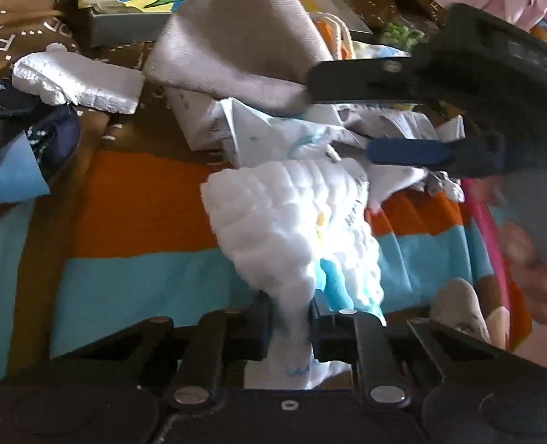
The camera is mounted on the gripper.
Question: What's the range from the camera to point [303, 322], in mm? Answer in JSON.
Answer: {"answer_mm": 122}

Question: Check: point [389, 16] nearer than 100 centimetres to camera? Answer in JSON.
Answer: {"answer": true}

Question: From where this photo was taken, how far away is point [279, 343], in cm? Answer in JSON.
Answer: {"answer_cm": 12.1}

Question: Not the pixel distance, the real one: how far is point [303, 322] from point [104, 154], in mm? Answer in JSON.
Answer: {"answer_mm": 149}

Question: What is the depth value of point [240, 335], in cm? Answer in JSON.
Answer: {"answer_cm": 9.5}

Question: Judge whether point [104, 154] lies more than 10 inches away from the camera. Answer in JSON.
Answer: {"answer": false}

